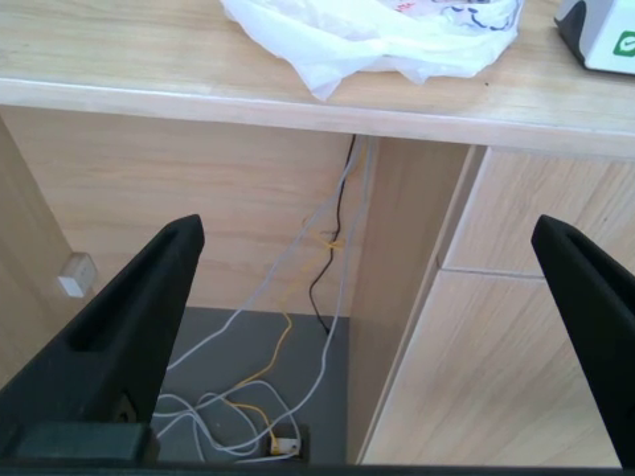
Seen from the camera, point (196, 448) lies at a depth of 105.0 cm.
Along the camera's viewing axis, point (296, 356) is 119.3 cm out.
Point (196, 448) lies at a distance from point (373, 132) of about 102.0 cm.
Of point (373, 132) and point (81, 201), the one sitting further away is point (81, 201).
